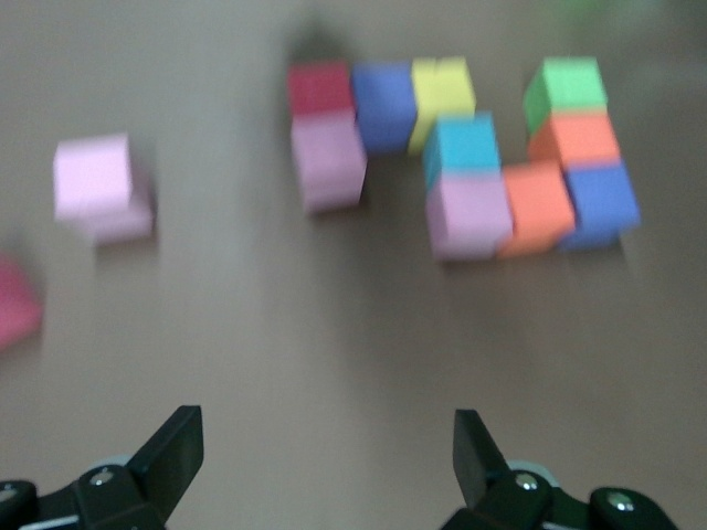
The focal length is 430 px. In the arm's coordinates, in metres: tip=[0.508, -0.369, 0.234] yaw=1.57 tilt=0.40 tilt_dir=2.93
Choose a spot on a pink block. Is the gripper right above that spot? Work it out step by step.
Pink block: pixel (470, 221)
Going straight down, the gripper lands at: (325, 415)
Error right in the image ≈ 0.134 m
Error up in the image ≈ 0.170 m
Image right, in the arm's axes = (cos(yaw), sin(yaw)) = (cos(1.57), sin(1.57)) = (0.001, 1.000)
Image up, in the arm's axes = (-sin(yaw), cos(yaw)) = (-1.000, 0.001)
Move = error right × image right + error up × image up = 0.134 × (0.001, 1.000) + 0.170 × (-1.000, 0.001) = (-0.170, 0.134) m
Target = tip + move = (0.508, -0.369) + (-0.170, 0.134) = (0.338, -0.235) m
Length of the move = √((-0.170)² + 0.134²) = 0.216 m
Lined up (within 0.02 m)? 0.216 ≥ 0.02, so no
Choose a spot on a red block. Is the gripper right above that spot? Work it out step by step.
Red block: pixel (317, 85)
Going straight down, the gripper lands at: (325, 415)
Error right in the image ≈ -0.008 m
Error up in the image ≈ 0.312 m
Image right, in the arm's axes = (cos(yaw), sin(yaw)) = (cos(1.57), sin(1.57)) = (0.001, 1.000)
Image up, in the arm's axes = (-sin(yaw), cos(yaw)) = (-1.000, 0.001)
Move = error right × image right + error up × image up = -0.008 × (0.001, 1.000) + 0.312 × (-1.000, 0.001) = (-0.312, -0.008) m
Target = tip + move = (0.508, -0.369) + (-0.312, -0.008) = (0.196, -0.377) m
Length of the move = √((-0.312)² + (-0.008)²) = 0.312 m
Lined up (within 0.02 m)? 0.312 ≥ 0.02, so no
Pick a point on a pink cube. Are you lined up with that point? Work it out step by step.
Pink cube: pixel (102, 195)
Going straight down, the gripper lands at: (325, 415)
Error right in the image ≈ -0.192 m
Error up in the image ≈ 0.185 m
Image right, in the arm's axes = (cos(yaw), sin(yaw)) = (cos(1.57), sin(1.57)) = (0.001, 1.000)
Image up, in the arm's axes = (-sin(yaw), cos(yaw)) = (-1.000, 0.001)
Move = error right × image right + error up × image up = -0.192 × (0.001, 1.000) + 0.185 × (-1.000, 0.001) = (-0.185, -0.192) m
Target = tip + move = (0.508, -0.369) + (-0.185, -0.192) = (0.323, -0.561) m
Length of the move = √((-0.185)² + (-0.192)²) = 0.267 m
Lined up (within 0.02 m)? 0.267 ≥ 0.02, so no
